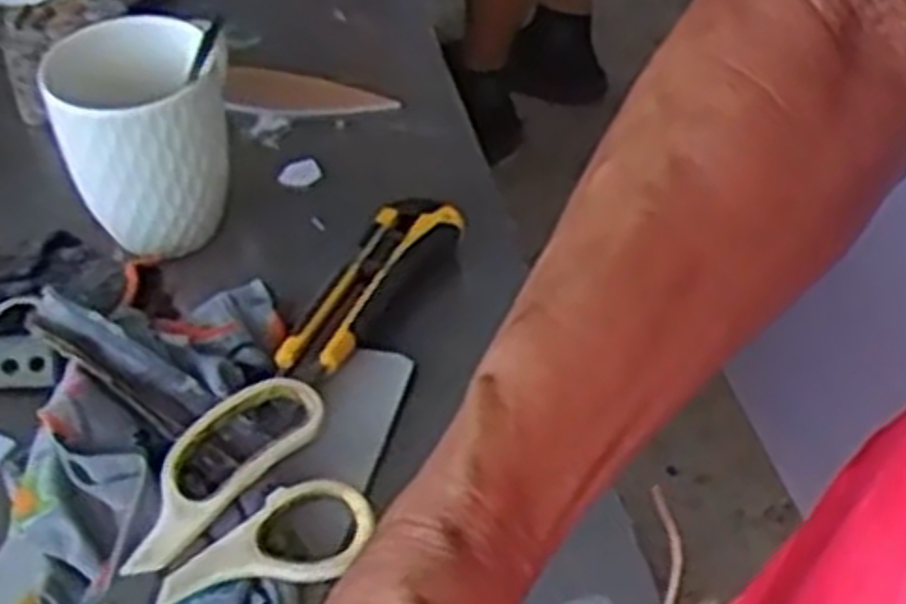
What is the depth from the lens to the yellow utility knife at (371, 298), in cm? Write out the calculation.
Edges: (442, 202), (278, 374)
Real size across the view ~ 11.7 cm
Size in the image = sqrt((442 - 278)**2 + (374 - 202)**2) = 238 px
Focal length ~ 1320 px
Depth = focal length * real size / size in the image = 1320 * 11.7 / 238 = 64.9 cm
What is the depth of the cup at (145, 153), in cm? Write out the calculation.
Edges: (142, 14), (142, 260)
Real size across the view ~ 12.3 cm
Size in the image = 260 - 14 = 246 px
Depth = focal length * real size / size in the image = 1320 * 12.3 / 246 = 66.0 cm
